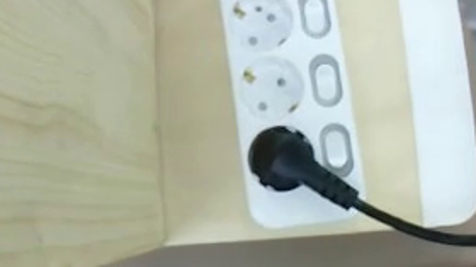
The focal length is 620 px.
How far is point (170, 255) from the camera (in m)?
0.449
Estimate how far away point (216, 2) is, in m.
0.407
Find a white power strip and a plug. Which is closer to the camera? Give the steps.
White power strip: at (279, 17), depth ≈ 36.1 cm
Plug: at (283, 162), depth ≈ 32.2 cm
Compare the depths: 32.2 < 36.1
Answer: plug
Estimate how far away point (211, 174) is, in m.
0.400
